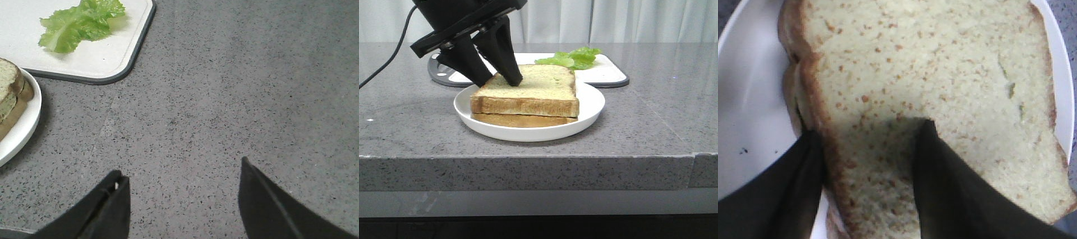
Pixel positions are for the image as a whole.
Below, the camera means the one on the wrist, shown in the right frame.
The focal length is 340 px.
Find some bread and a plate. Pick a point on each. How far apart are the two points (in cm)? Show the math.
Bread: pixel (931, 50), depth ≈ 12.5 cm
Plate: pixel (737, 90), depth ≈ 12.5 cm
Difference in the image plane ≈ 7.3 cm
Depth difference = 12.5 - 12.5 = 0.0 cm
Total distance = √(difference in the image plane² + depth difference²) = √(7.3² + 0.0²) = 7.3 cm
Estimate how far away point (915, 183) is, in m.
0.12
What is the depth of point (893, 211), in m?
0.12
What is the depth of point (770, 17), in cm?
12.7
